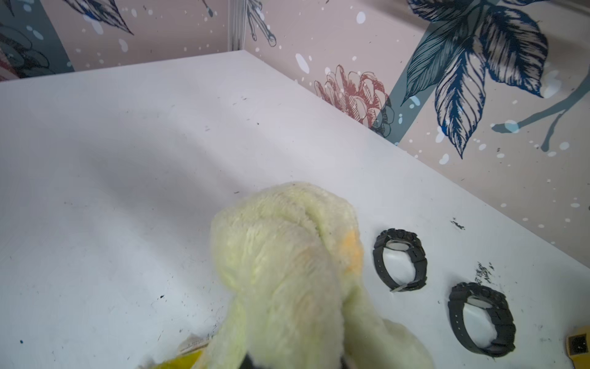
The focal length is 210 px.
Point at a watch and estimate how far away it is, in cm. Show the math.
Location: (472, 294)
Opposite edges: (452, 328), (509, 311)
Size in pixels = sqrt((509 - 452)^2 + (328 - 311)^2) = 59 px
Physical size: about 8.0 cm
Depth = focal length * physical size / size in pixels = 210 * 8.0 / 59 = 28.5 cm
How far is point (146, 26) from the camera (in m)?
0.531
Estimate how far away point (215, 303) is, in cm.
23.1
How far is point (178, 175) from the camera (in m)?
0.328
